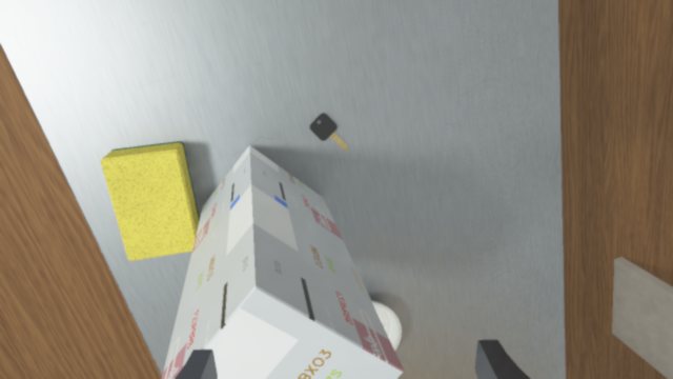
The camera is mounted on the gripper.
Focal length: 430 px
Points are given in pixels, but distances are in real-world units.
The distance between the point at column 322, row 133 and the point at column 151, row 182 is 163 mm.
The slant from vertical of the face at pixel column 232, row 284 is 0 deg.
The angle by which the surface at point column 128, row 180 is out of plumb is 90 deg.
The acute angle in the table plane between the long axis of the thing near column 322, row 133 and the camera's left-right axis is 46 deg.
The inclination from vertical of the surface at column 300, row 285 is 0 deg.
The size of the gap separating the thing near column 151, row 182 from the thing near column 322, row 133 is 120 mm.
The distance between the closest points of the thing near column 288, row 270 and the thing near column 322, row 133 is 46 mm.
